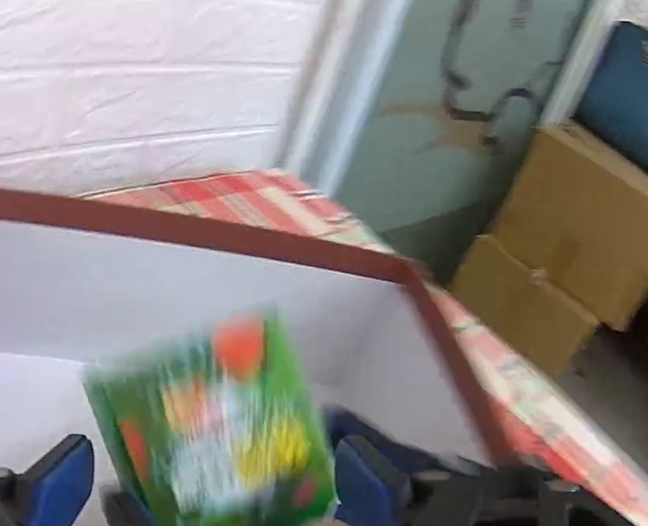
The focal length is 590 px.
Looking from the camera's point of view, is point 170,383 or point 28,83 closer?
point 170,383

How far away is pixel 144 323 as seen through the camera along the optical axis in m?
0.292

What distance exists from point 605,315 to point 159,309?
3.611 ft

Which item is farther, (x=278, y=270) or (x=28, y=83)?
(x=28, y=83)

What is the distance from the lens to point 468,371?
27.1 cm

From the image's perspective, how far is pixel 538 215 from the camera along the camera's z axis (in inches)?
46.56

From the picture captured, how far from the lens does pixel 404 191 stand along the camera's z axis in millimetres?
976

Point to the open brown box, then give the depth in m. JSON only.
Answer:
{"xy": [100, 211], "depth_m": 0.250}

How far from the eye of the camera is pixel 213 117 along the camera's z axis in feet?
1.890

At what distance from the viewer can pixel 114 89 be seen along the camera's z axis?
46.2 cm

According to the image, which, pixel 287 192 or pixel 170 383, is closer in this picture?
pixel 170 383

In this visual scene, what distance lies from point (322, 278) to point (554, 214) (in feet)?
3.238

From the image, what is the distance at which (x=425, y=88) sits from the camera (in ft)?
2.736

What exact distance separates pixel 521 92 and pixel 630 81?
0.359 meters

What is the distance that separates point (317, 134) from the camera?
0.700 meters

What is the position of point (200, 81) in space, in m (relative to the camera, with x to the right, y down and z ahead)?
(-0.112, -0.174, 0.536)

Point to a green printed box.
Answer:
[210, 433]

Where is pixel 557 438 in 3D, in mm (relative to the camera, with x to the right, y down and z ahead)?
(178, 125, 404)

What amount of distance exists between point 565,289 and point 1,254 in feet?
3.776
